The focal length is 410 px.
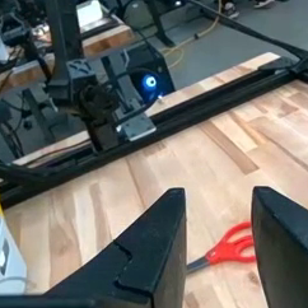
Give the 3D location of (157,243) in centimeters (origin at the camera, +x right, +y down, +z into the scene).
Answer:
(0.1, 1.6, 7.5)

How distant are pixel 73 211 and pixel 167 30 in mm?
4897

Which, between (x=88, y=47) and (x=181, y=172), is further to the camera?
(x=88, y=47)

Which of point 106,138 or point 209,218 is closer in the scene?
point 209,218

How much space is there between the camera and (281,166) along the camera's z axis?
56.3 cm

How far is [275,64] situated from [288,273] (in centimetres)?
81.2

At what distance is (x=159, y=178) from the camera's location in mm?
647

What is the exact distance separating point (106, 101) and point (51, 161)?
0.183 m

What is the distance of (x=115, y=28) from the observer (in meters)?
1.775

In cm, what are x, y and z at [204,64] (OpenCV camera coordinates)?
(47.3, -83.3, 379.9)

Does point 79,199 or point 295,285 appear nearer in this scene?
point 295,285

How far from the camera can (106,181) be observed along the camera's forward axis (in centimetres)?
69.6

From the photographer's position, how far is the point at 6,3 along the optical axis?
5.512 ft

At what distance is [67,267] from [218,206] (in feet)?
0.680

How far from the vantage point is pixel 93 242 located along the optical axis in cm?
56.6

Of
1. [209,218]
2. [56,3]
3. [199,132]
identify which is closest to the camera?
[209,218]

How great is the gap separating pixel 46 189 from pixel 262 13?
463.0 centimetres

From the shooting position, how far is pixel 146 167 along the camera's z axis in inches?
27.11

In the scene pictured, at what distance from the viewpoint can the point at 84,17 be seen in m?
2.018

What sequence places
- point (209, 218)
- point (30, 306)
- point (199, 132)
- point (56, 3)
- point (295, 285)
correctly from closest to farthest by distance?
1. point (30, 306)
2. point (295, 285)
3. point (209, 218)
4. point (56, 3)
5. point (199, 132)

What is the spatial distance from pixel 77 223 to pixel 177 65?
354.3cm

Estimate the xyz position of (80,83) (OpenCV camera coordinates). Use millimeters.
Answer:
(-115, -113, 672)

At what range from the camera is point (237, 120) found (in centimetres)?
72.2
